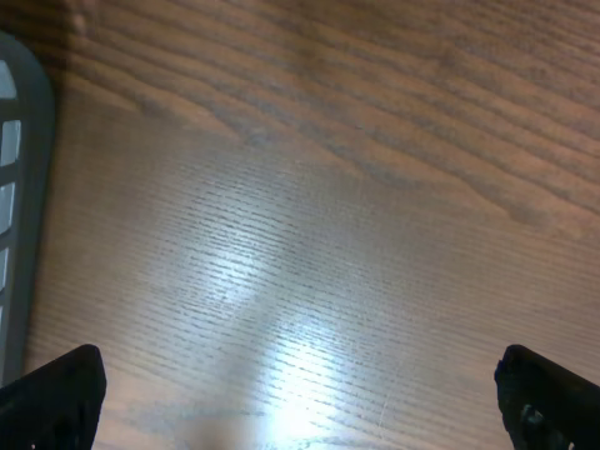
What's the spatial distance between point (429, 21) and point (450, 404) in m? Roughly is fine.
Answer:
0.24 m.
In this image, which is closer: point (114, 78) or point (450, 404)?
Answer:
Point (114, 78).
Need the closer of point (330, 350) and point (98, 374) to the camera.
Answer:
Point (98, 374).
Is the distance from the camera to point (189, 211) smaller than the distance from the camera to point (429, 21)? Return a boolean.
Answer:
False
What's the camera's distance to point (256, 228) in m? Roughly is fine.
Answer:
0.25 m.
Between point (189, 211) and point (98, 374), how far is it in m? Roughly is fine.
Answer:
0.16 m.
